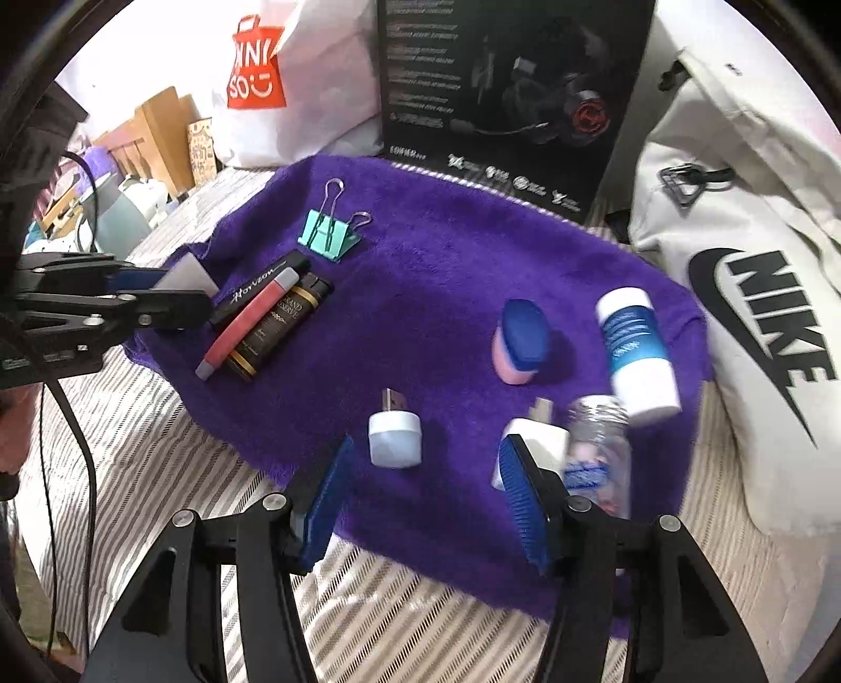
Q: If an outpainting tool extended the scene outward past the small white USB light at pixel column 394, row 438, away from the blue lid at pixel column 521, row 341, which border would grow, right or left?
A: left
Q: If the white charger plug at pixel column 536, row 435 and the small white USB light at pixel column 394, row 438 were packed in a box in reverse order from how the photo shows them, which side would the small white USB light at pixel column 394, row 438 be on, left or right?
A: right
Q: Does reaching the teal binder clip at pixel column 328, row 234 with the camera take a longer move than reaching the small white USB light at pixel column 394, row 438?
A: yes
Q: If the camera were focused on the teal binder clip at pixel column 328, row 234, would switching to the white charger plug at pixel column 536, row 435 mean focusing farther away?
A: no
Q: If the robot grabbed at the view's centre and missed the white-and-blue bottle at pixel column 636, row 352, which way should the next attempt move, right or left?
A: right
